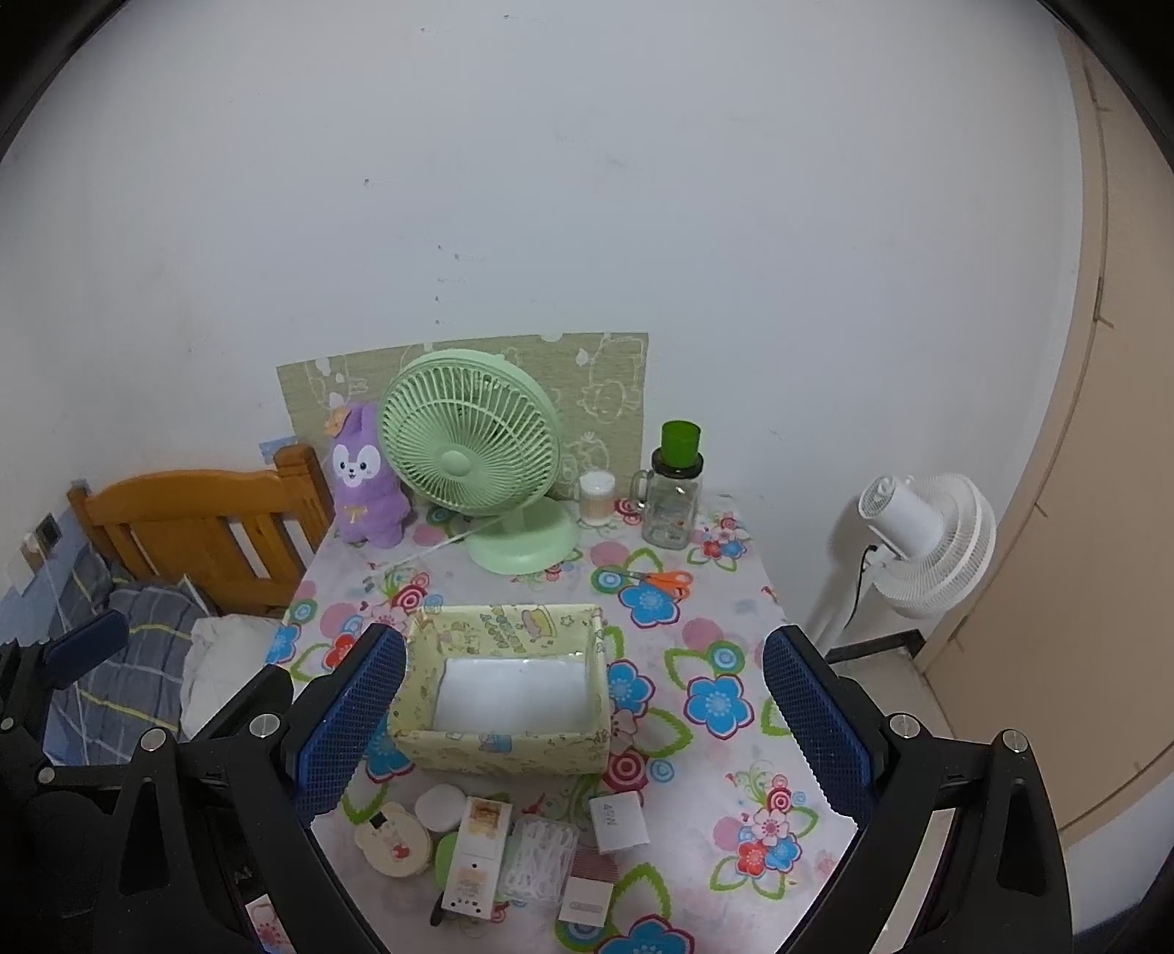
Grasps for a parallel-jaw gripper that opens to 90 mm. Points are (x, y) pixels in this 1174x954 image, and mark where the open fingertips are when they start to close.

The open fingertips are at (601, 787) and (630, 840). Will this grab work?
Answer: No

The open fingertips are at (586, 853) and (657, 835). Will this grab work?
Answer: Yes

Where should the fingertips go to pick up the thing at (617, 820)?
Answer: [[586, 853], [652, 818]]

